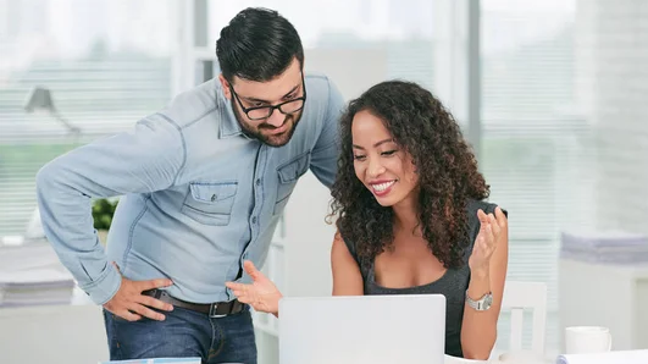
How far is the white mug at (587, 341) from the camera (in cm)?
369.3
